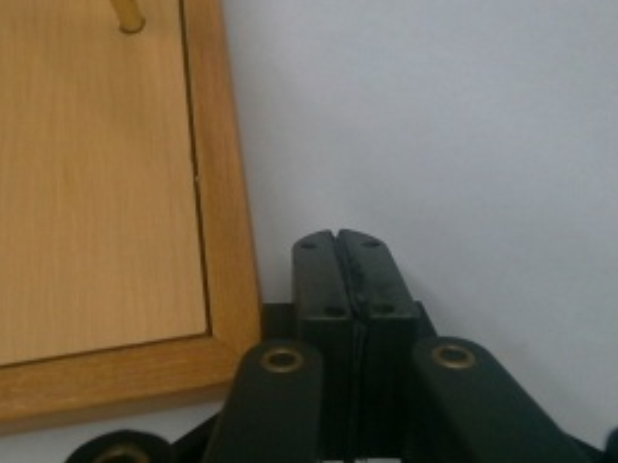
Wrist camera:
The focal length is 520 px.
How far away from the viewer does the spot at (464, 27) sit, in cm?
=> It's 15.2 cm away.
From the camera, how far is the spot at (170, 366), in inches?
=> 3.5 in.
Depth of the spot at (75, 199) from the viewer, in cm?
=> It's roughly 10.3 cm from the lens.
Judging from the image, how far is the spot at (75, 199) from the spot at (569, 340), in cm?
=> The distance is about 10.9 cm.
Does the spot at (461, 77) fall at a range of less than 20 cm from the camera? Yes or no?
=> Yes
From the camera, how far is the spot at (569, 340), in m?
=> Its depth is about 0.115 m.
